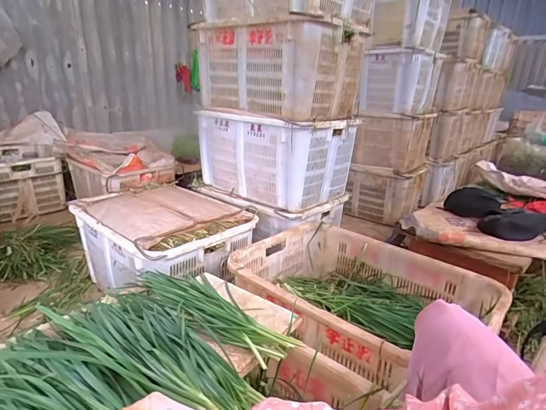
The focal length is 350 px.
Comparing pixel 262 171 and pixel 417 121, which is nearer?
pixel 262 171

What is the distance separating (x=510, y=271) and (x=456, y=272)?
208 mm

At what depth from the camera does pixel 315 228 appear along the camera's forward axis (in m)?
1.366

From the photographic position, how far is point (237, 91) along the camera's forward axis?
153.6cm

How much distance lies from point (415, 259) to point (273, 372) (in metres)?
0.649

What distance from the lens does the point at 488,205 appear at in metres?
1.448

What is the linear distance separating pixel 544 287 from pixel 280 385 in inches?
50.90

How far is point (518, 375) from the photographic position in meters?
0.486

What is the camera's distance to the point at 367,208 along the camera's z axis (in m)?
2.686

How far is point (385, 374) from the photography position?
761mm

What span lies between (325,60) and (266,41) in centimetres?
24.3

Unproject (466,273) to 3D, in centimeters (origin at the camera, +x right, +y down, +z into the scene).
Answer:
(59.0, 20.9, 106.4)

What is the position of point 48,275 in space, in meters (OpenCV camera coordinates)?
(-1.099, 0.343, 1.710)

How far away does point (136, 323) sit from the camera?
64.7cm

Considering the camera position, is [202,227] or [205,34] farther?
[205,34]

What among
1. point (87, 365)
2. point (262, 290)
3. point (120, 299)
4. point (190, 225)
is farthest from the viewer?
point (190, 225)

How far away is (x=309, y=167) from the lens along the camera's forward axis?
1414 millimetres

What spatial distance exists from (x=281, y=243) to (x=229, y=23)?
0.994 meters

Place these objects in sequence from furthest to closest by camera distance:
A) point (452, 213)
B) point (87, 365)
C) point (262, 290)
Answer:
1. point (452, 213)
2. point (262, 290)
3. point (87, 365)

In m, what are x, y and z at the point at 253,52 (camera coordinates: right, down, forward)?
(-0.080, -0.631, 1.441)

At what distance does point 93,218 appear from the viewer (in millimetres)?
1344

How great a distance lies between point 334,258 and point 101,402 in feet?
3.346

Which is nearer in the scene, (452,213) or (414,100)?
(452,213)
